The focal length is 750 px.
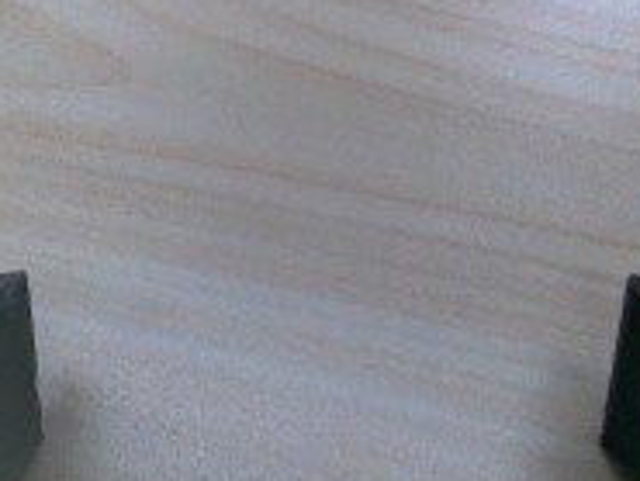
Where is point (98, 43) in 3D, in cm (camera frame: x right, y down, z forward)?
(-4.1, -3.6, 13.7)

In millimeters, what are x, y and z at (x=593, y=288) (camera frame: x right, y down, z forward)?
(41, 8, 118)

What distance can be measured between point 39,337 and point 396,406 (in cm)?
5.2

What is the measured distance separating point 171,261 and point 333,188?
0.029 meters

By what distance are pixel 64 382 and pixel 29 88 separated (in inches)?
2.23

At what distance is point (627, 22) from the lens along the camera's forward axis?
148 millimetres

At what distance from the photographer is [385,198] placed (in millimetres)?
124

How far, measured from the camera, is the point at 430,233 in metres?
0.121

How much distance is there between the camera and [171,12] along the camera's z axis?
143 millimetres

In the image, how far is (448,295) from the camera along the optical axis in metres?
0.115

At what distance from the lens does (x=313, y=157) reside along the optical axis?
12.7 cm

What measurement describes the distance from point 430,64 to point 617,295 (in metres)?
0.052

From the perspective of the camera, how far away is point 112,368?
10.5 cm

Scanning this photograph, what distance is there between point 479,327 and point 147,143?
6.2 cm

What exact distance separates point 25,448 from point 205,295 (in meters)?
0.034

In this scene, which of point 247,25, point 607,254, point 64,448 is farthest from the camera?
point 247,25

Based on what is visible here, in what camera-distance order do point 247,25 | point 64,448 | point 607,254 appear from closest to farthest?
1. point 64,448
2. point 607,254
3. point 247,25

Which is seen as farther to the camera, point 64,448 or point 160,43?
point 160,43

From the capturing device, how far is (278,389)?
0.105 meters

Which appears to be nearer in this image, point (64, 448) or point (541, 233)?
point (64, 448)

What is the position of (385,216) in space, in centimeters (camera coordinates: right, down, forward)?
(1.0, -0.4, 12.2)

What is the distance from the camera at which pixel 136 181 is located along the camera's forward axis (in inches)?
4.80

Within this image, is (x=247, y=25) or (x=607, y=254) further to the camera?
(x=247, y=25)
